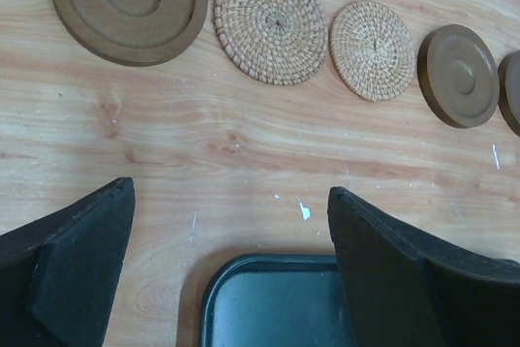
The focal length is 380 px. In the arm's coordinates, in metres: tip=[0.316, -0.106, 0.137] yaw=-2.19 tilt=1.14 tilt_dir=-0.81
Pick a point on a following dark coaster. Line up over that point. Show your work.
Following dark coaster: at (456, 69)
Where the gripper would land: (162, 207)
Offset right in the image ≈ 0.293 m
Offset up in the image ≈ 0.155 m
Image right, in the arm's axes = (cos(yaw), sin(yaw)) = (cos(-2.19), sin(-2.19)) = (-0.580, -0.814)
Image up, in the arm's axes = (-sin(yaw), cos(yaw)) = (0.814, -0.580)
Move = offset right · image right + offset up · image up = 0.293 · (-0.580, -0.814) + 0.155 · (0.814, -0.580) = (-0.044, -0.328) m
Target = tip + move = (0.316, -0.106) + (-0.044, -0.328) = (0.272, -0.434) m
Distance to move = √((-0.044)² + (-0.328)²) = 0.331 m
Lined up already (within 0.02 m)? 0.331 ≥ 0.02, so no
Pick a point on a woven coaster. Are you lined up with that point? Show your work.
Woven coaster: at (271, 27)
Where the gripper would land: (162, 207)
Offset right in the image ≈ 0.077 m
Offset up in the image ≈ 0.150 m
Image right, in the arm's axes = (cos(yaw), sin(yaw)) = (cos(-2.19), sin(-2.19)) = (-0.580, -0.814)
Image up, in the arm's axes = (-sin(yaw), cos(yaw)) = (0.814, -0.580)
Move = offset right · image right + offset up · image up = 0.077 · (-0.580, -0.814) + 0.150 · (0.814, -0.580) = (0.077, -0.150) m
Target = tip + move = (0.316, -0.106) + (0.077, -0.150) = (0.393, -0.256) m
Distance to move = √(0.077² + (-0.150)²) = 0.169 m
Lined up (within 0.02 m)? 0.169 ≥ 0.02, so no
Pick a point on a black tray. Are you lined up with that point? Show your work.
Black tray: at (274, 308)
Where the gripper would land: (162, 207)
Offset right in the image ≈ 0.089 m
Offset up in the image ≈ -0.071 m
Image right, in the arm's axes = (cos(yaw), sin(yaw)) = (cos(-2.19), sin(-2.19)) = (-0.580, -0.814)
Image up, in the arm's axes = (-sin(yaw), cos(yaw)) = (0.814, -0.580)
Move = offset right · image right + offset up · image up = 0.089 · (-0.580, -0.814) + (-0.071) · (0.814, -0.580) = (-0.109, -0.031) m
Target = tip + move = (0.316, -0.106) + (-0.109, -0.031) = (0.207, -0.137) m
Distance to move = √((-0.109)² + (-0.031)²) = 0.113 m
Lined up (within 0.02 m)? 0.113 ≥ 0.02, so no
